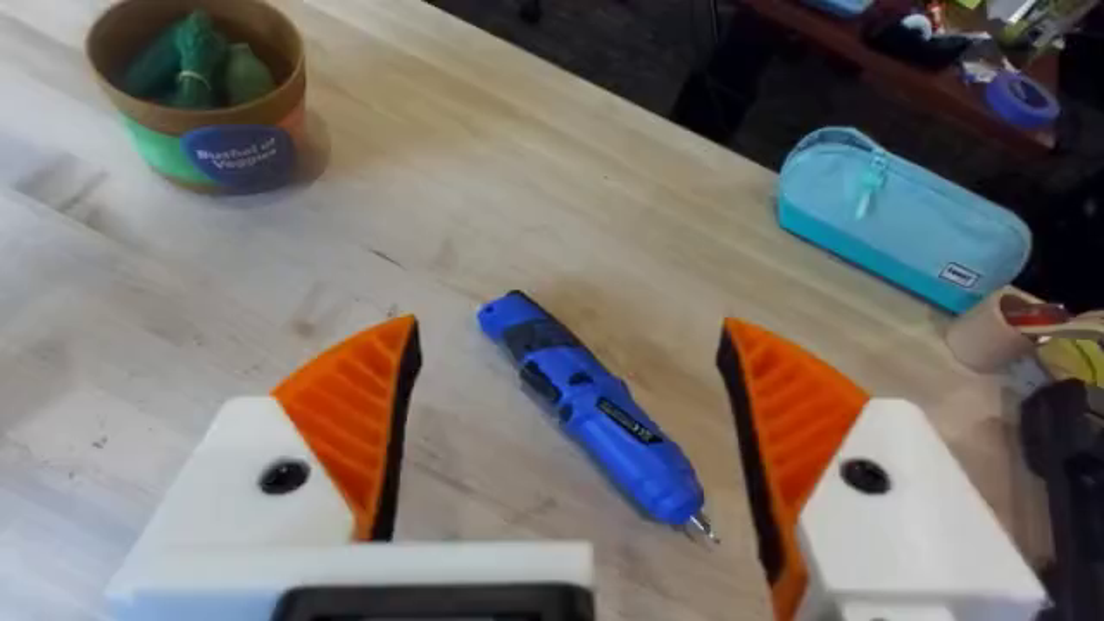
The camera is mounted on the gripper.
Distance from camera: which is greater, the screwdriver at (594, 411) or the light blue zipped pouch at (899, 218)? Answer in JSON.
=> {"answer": "light blue zipped pouch"}
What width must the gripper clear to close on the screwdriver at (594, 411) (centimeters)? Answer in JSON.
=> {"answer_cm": 5.0}
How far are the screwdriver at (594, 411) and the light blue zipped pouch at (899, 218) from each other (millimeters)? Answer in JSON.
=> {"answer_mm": 350}
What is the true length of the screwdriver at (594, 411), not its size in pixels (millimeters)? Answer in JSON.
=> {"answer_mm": 234}
